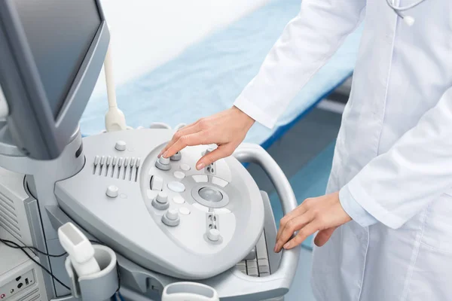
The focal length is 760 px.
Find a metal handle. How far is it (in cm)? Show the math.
Location: (286, 205)
Edges: (259, 146), (288, 287)
Apparent span = sqrt((288 - 259)^2 + (287 - 146)^2) = 144 px
True span ≈ 26.8 cm
Depth = focal length * true span / apparent span = 760 * 26.8 / 144 = 141.4 cm
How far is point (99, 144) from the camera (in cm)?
129.1
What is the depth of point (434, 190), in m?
1.248
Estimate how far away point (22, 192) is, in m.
1.181
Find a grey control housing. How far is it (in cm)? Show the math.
Location: (151, 221)
Edges: (58, 182), (258, 236)
Apparent span = sqrt((258 - 58)^2 + (236 - 182)^2) = 207 px
True span ≈ 32.7 cm
Depth = focal length * true span / apparent span = 760 * 32.7 / 207 = 120.1 cm
